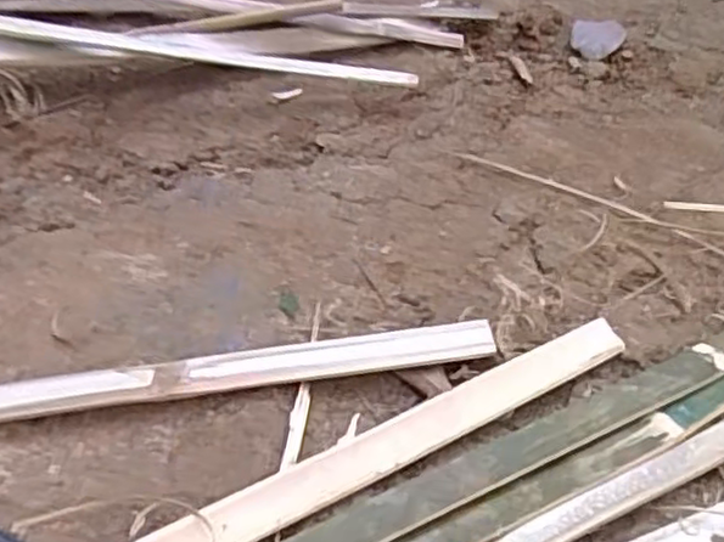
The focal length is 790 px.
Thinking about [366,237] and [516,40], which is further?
[516,40]

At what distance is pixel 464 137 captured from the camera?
2.637ft

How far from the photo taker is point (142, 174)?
2.659 feet

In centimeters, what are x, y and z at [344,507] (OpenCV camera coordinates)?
(-0.6, 14.2, 50.4)

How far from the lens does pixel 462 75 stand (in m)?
0.91

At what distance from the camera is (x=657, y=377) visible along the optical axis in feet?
1.72

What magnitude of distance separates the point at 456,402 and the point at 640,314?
167 mm

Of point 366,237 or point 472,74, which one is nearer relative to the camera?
point 366,237

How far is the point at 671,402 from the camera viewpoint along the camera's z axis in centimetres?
51.0

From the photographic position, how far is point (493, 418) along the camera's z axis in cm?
53.1

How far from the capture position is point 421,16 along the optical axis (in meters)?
0.98

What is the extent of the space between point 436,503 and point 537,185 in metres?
0.35

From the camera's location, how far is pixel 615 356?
0.55 metres

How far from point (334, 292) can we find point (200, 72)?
0.39 meters

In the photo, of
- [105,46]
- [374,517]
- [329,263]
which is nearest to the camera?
[374,517]

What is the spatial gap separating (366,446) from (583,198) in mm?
320

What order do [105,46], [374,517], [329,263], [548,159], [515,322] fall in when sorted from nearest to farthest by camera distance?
[374,517], [515,322], [329,263], [548,159], [105,46]

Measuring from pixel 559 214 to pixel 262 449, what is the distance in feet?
1.04

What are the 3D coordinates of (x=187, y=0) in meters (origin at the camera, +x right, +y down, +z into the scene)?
(-0.190, -0.311, 0.953)

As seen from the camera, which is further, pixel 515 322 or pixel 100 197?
pixel 100 197

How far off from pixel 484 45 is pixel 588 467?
0.62 m

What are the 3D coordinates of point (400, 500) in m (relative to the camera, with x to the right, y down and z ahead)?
(0.027, 0.135, 0.488)

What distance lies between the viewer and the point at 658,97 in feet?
2.76
